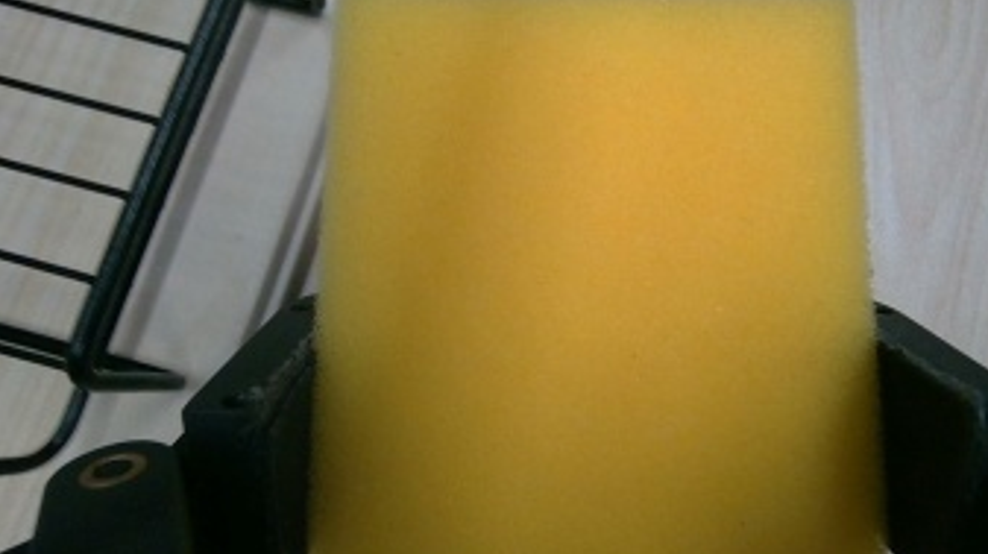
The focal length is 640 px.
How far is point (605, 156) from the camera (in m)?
0.076
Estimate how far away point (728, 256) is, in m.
0.076
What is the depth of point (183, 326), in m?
0.157
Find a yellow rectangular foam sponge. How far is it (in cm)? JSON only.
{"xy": [596, 473], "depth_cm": 7.3}
